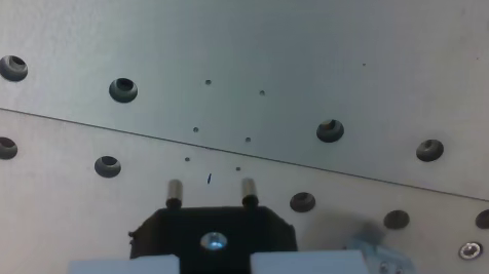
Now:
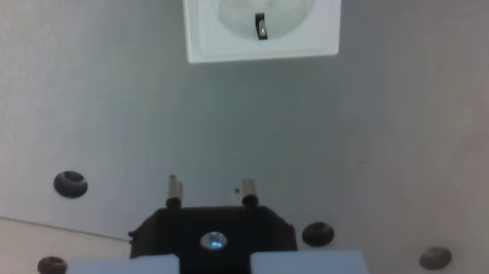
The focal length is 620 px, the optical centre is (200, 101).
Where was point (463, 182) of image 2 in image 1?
[451, 80]
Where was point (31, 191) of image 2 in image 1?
[90, 97]
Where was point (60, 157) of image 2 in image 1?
[114, 66]
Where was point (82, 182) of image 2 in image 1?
[133, 88]
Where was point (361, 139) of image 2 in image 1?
[365, 43]
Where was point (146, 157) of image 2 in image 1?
[186, 64]
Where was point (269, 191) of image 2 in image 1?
[289, 92]
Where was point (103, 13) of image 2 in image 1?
out of view
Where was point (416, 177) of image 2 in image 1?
[411, 76]
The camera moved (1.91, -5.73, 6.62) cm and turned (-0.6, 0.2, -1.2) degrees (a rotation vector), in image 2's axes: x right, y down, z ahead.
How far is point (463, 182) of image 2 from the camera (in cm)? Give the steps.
In image 1: (451, 80)
Lens distortion: small
Corrected for the turn = (451, 80) rotated by (0.6, -0.2, 1.2) degrees = (449, 79)
Shift in y = 79 − 182 = -103 px
Pixels from centre = 79 − 101 = -22 px
Depth = (focal length × move down − pixels from centre × move ahead) / shift = (620 × (-5.73) − (-22) × 6.62) / (-103) = (-3552.6 − (-145.64)) / (-103) = -3406.96 / (-103) = 33.1 cm
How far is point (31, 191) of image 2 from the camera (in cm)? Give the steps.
In image 1: (90, 97)
Lens distortion: small
Corrected for the turn = (90, 97) rotated by (0.6, -0.2, 1.2) degrees = (88, 88)
Shift in y = 88 − 191 = -103 px
Pixels from centre = 88 − 101 = -13 px
Depth = (focal length × move down − pixels from centre × move ahead) / shift = (620 × (-5.73) − (-13) × 6.62) / (-103) = (-3552.6 − (-86.06)) / (-103) = -3466.54 / (-103) = 33.7 cm
